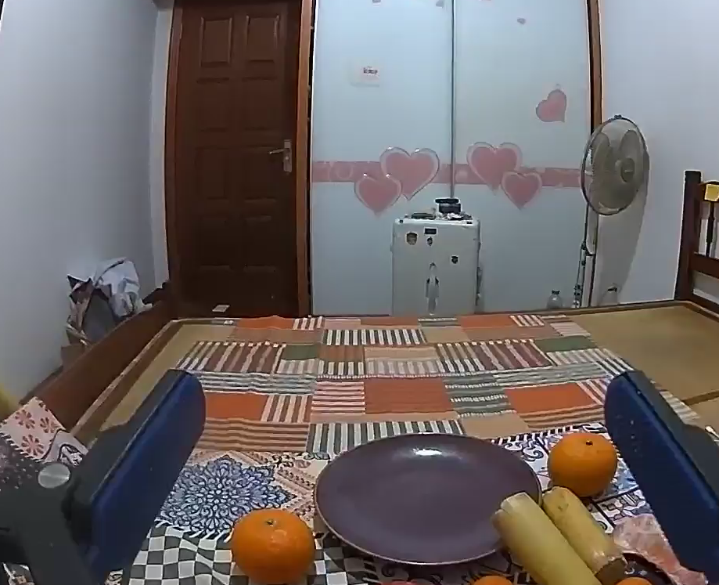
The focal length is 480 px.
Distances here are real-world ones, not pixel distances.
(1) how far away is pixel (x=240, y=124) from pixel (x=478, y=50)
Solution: 1.47 meters
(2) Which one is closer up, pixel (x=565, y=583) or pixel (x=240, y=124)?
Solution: pixel (x=565, y=583)
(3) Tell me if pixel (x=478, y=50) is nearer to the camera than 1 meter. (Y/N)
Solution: N
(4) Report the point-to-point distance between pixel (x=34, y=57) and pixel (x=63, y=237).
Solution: 0.75 meters
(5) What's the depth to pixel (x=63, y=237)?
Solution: 1.76 meters
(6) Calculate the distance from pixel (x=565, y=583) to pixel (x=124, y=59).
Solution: 2.80 meters
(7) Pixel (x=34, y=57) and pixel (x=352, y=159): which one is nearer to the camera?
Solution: pixel (x=34, y=57)
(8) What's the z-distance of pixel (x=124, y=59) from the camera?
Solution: 2.18 meters
